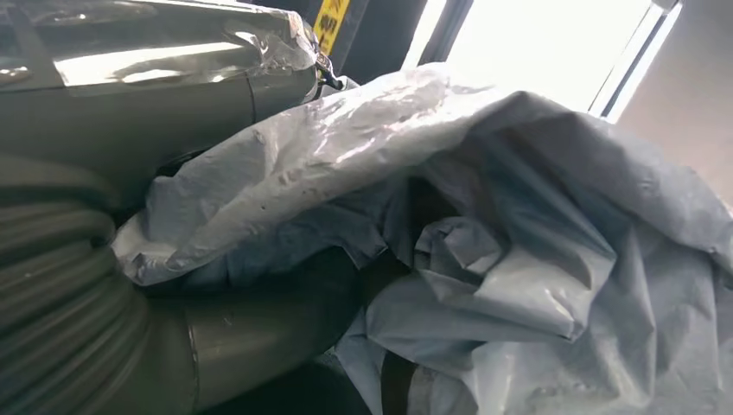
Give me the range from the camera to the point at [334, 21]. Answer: 31 centimeters
